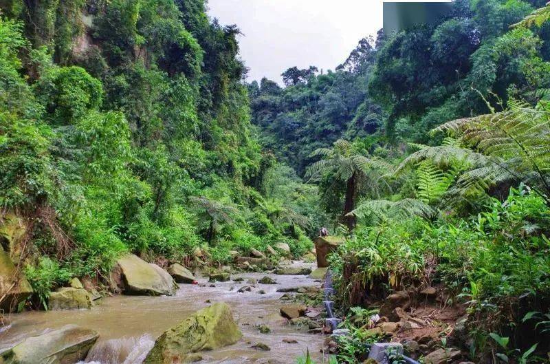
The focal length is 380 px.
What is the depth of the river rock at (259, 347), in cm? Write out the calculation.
Edges: (251, 345), (270, 349)
True span: about 24.9 cm
Apparent span = sqrt((270 - 251)^2 + (349 - 345)^2) = 19 px
Depth = focal length * true span / apparent span = 380 * 24.9 / 19 = 498.0 cm
